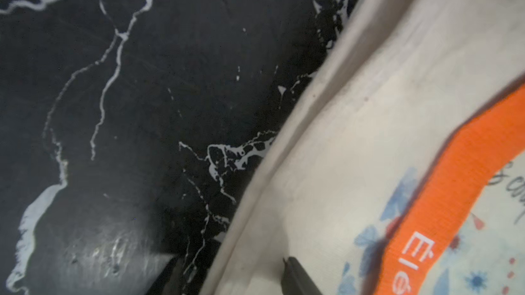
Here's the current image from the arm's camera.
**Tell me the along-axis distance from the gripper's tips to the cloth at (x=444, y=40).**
approx. 3.0 centimeters

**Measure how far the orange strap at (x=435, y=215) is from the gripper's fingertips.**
approx. 10.7 centimeters

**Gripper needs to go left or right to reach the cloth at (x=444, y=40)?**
right

